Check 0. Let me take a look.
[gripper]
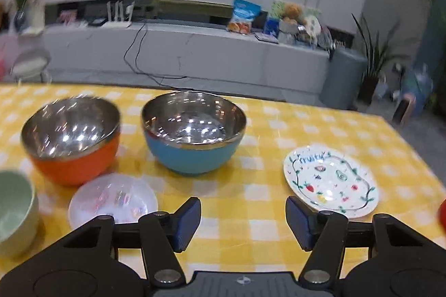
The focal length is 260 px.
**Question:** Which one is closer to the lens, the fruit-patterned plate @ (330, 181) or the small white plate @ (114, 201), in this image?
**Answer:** The small white plate.

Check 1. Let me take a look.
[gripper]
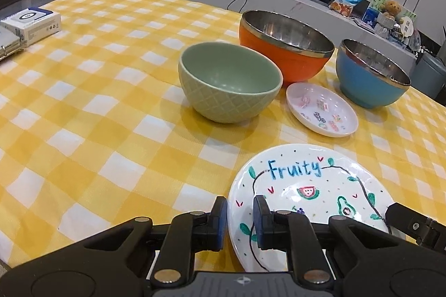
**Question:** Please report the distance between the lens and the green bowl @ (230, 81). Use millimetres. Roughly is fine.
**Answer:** 259 millimeters.

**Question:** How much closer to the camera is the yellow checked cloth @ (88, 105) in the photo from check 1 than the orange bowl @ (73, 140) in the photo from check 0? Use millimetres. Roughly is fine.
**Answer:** 48 millimeters.

